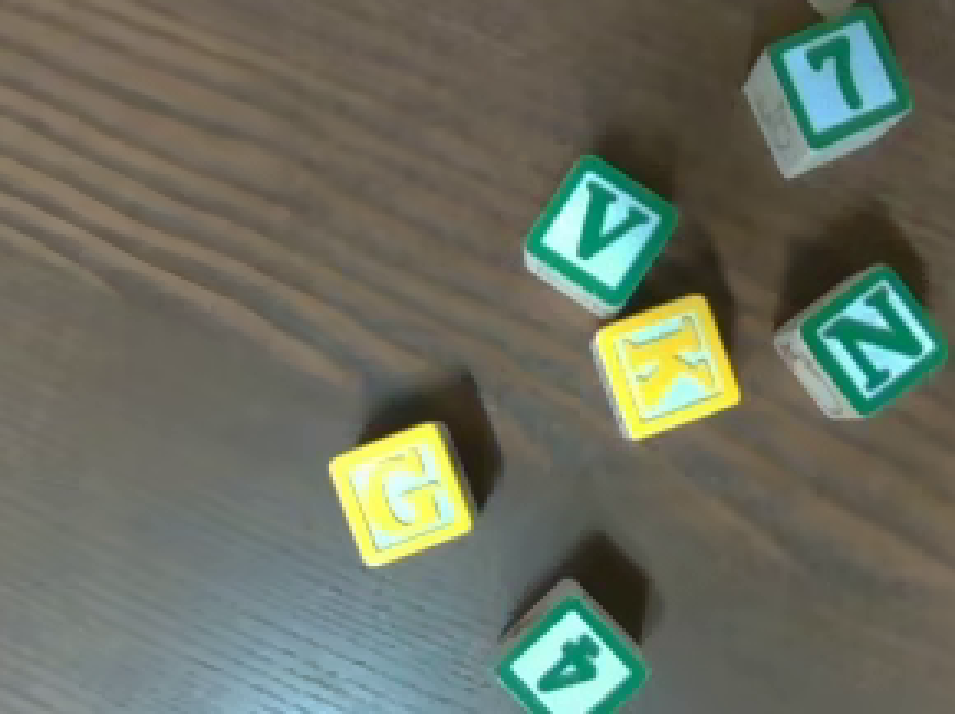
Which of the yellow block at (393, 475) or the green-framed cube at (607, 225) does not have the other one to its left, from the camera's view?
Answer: the yellow block
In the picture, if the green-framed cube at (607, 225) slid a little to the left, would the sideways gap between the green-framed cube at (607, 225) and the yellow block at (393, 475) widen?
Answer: no
